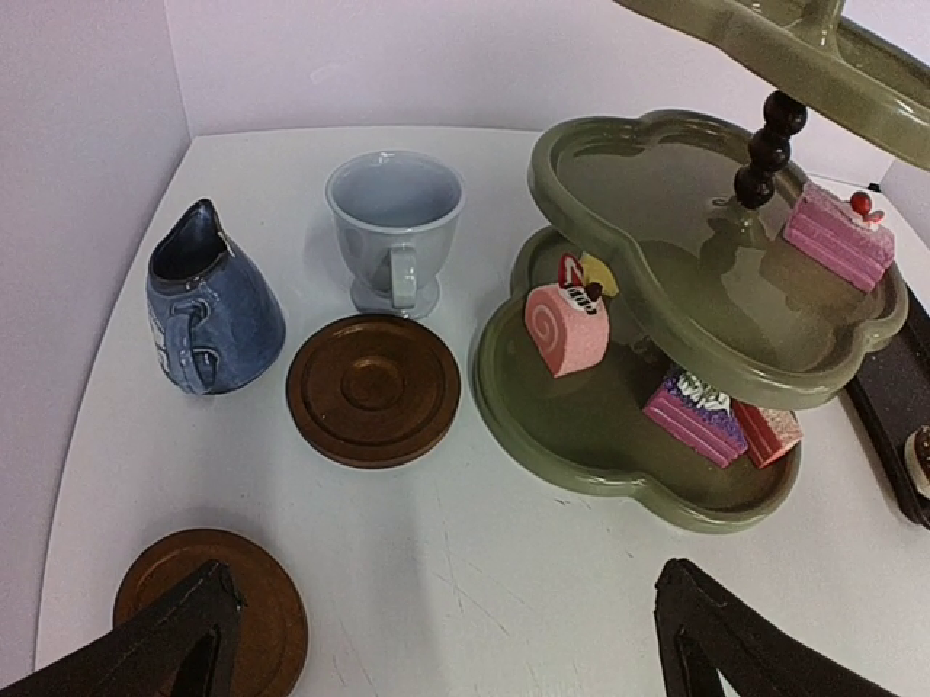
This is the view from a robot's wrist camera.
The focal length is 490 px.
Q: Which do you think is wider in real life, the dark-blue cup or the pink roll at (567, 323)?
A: The dark-blue cup.
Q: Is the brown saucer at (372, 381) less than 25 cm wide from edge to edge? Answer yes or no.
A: Yes.
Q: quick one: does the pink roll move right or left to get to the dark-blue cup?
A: Left.
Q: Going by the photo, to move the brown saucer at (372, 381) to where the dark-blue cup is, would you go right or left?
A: Left.
